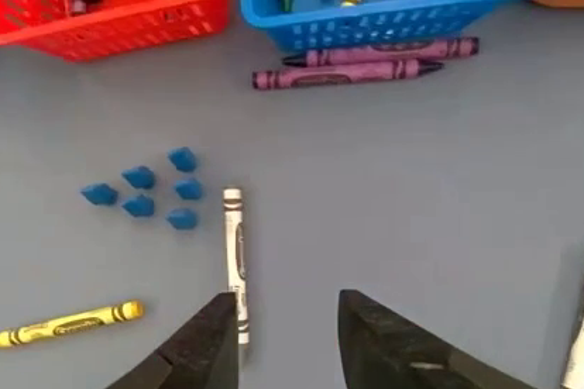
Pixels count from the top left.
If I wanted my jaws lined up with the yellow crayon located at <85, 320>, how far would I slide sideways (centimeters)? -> Left 9.3 cm
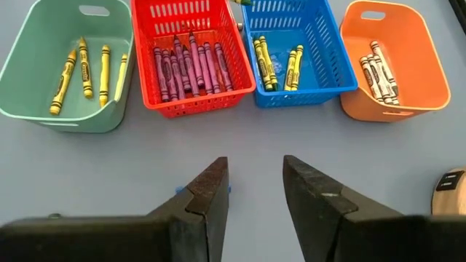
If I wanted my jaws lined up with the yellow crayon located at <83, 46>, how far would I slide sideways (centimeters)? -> Left 20.0 cm
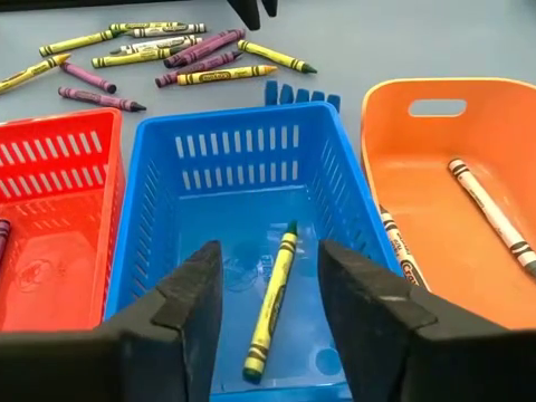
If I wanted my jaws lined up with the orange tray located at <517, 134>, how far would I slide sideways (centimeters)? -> Right 15.4 cm
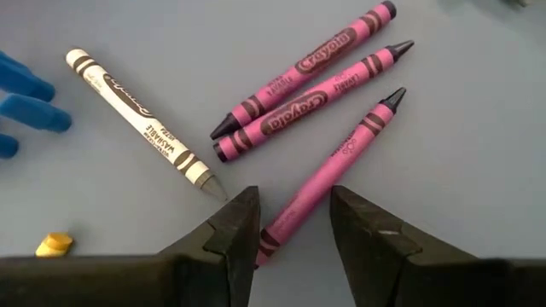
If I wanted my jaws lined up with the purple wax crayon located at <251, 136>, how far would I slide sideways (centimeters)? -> Left 1.9 cm
